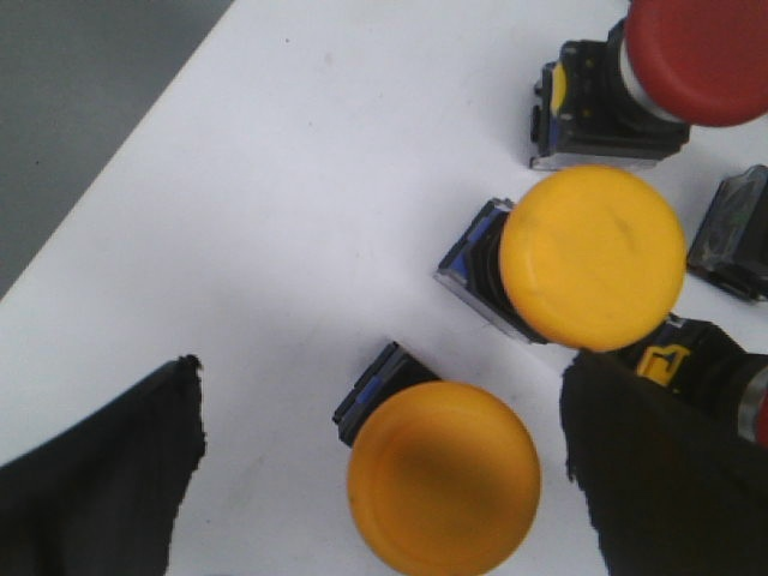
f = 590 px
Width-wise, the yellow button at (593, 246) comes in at 0.037 m.
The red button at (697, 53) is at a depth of 0.122 m.
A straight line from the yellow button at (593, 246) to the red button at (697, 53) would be 0.045 m long.
